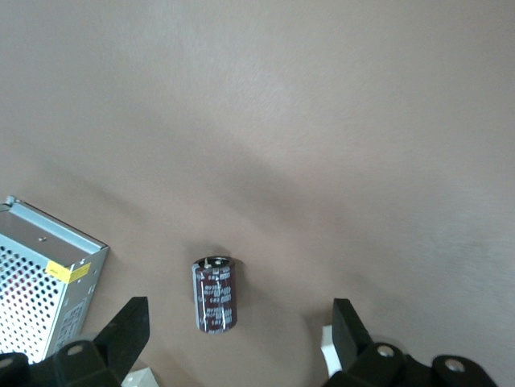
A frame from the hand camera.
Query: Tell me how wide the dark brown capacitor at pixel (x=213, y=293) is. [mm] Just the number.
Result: 28
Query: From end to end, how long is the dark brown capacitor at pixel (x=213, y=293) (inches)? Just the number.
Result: 2.1
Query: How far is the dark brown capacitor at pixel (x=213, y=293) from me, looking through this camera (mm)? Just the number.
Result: 214
